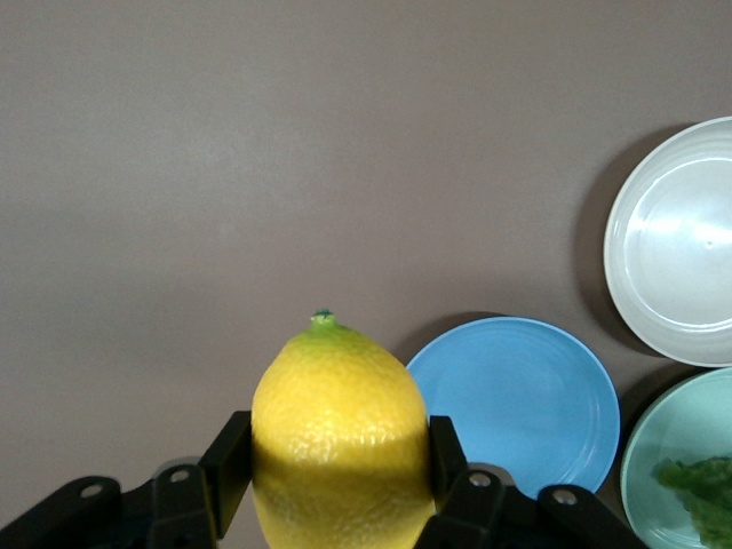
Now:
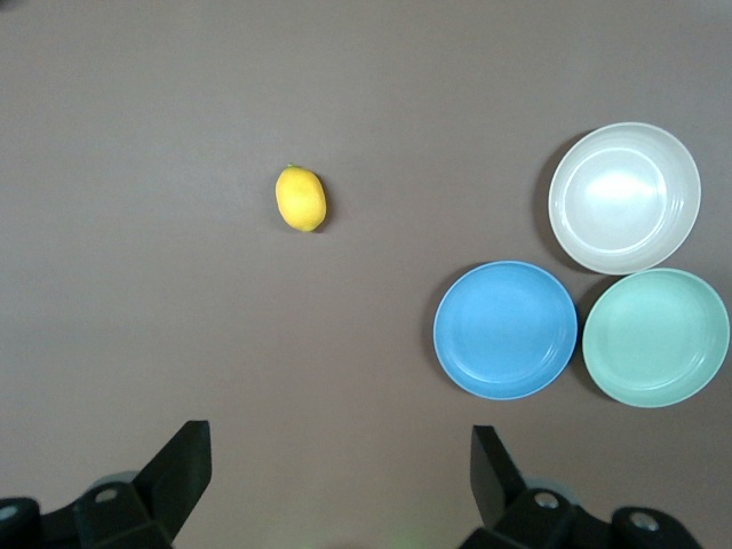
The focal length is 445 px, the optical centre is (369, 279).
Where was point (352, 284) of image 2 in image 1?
[268, 315]
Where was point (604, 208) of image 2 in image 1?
[689, 255]
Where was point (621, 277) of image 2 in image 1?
[695, 366]
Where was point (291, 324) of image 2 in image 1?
[161, 364]
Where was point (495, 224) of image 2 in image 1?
[512, 254]
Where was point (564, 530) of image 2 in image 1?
on the gripper
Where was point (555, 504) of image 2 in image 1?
on the gripper
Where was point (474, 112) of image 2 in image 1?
[505, 64]
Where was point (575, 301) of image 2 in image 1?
[620, 393]
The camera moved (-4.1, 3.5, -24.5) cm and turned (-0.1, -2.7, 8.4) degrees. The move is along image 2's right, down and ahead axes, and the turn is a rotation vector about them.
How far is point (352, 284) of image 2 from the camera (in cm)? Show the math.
Match in image 1: (268, 315)
Lens distortion: small
Corrected for the turn = (268, 315) rotated by (0.1, 2.7, -8.4) degrees = (296, 327)
Parallax in x = 296 - 352 = -56 px
Pixels from centre = 296 - 369 = -73 px
Depth = (focal length × move right - pixels from centre × move ahead) / parallax = (445 × (-4.1) - (-73) × (-24.5)) / (-56) = (-1824.5 - 1788.5) / (-56) = -3613 / (-56) = 64.5 cm
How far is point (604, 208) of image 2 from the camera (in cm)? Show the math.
Match in image 1: (689, 255)
Lens distortion: small
Corrected for the turn = (689, 255) rotated by (0.1, 2.7, -8.4) degrees = (715, 204)
Parallax in x = 715 - 604 = 111 px
Pixels from centre = 715 - 369 = 346 px
Depth = (focal length × move right - pixels from centre × move ahead) / parallax = (445 × (-4.1) - 346 × (-24.5)) / 111 = (-1824.5 - (-8477)) / 111 = 6652.5 / 111 = 59.9 cm
